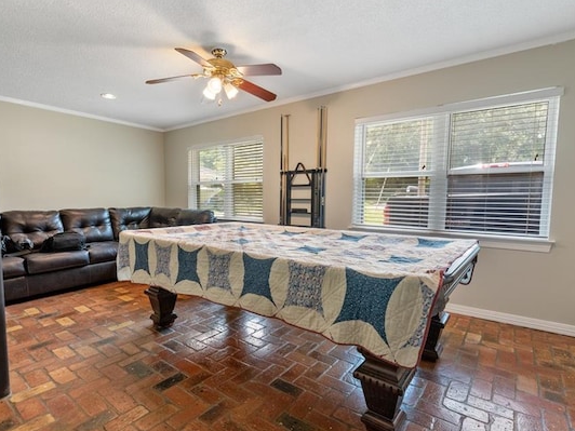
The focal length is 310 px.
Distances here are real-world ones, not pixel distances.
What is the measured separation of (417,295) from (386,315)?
150mm

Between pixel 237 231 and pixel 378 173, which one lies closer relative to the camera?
pixel 237 231

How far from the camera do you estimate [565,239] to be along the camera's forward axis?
2655 mm

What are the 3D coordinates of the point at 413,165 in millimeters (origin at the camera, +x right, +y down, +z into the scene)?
(1322, -523, 3333)

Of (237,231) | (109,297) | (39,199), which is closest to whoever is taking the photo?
(237,231)

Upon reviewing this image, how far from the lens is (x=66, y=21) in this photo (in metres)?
2.17

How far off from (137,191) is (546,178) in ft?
18.4

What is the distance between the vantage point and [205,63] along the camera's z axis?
240 centimetres

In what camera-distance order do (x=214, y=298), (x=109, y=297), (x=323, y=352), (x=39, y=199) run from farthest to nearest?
(x=39, y=199) > (x=109, y=297) > (x=323, y=352) > (x=214, y=298)

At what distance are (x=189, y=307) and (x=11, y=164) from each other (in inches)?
128

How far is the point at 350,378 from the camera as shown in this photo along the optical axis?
1.92 m

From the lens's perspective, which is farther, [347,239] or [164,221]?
[164,221]

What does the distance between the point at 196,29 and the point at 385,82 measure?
2.06 m

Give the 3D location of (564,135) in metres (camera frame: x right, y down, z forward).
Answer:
(2.23, -0.64, 2.62)

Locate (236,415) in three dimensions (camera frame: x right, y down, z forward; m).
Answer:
(-0.27, 1.03, 1.55)

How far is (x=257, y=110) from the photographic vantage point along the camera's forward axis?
175 inches

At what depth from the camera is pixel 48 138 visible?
423 cm

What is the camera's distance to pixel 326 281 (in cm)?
137

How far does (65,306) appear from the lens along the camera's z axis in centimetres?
297

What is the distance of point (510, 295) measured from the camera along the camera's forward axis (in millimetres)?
2875

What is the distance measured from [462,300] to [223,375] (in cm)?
243

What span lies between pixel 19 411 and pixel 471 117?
13.1 feet

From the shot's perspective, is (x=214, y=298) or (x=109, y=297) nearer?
(x=214, y=298)
